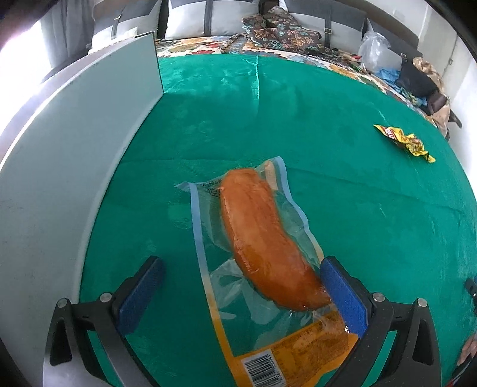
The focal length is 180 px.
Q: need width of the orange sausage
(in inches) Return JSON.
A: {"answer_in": 1.3}
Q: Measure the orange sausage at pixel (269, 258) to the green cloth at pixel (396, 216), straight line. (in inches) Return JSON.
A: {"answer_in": 5.8}
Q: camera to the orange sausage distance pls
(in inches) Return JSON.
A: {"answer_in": 3.8}
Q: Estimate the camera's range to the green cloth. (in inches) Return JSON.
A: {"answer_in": 5.3}
